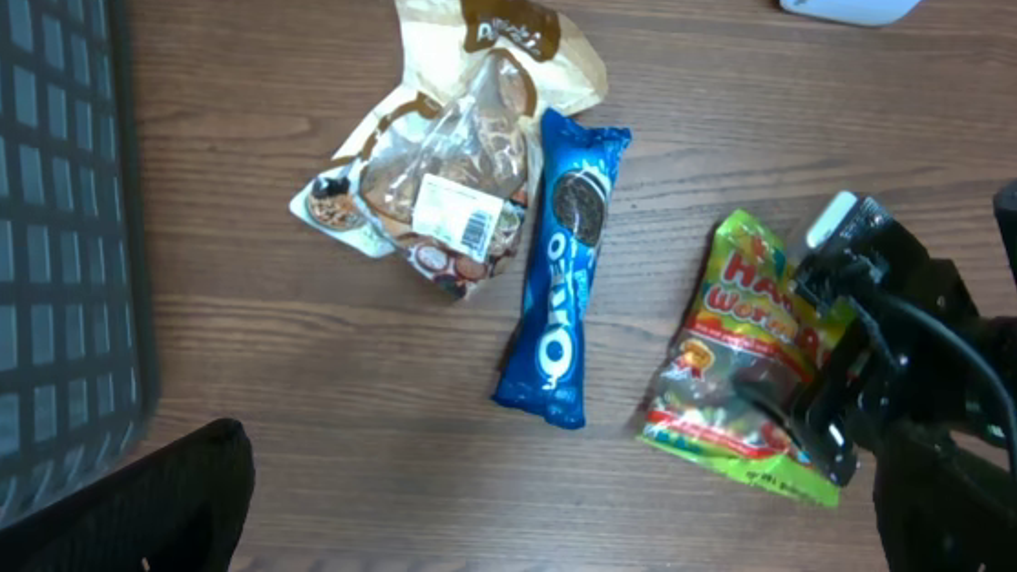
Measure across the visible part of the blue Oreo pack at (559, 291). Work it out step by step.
Actual size ≈ 18.1 cm
Edges: (538, 414), (588, 128)
Apparent size = √((588 - 538)² + (414 - 128)²) = 290 px
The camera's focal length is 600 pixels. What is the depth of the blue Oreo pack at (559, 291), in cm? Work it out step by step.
Distance = focal length · actual size / apparent size = 600 · 18.1 / 290 = 37.4 cm
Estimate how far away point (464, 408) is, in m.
0.39
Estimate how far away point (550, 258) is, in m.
0.37
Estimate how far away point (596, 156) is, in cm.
37.1
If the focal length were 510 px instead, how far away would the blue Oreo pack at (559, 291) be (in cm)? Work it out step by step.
Distance = focal length · actual size / apparent size = 510 · 18.1 / 290 = 31.8 cm
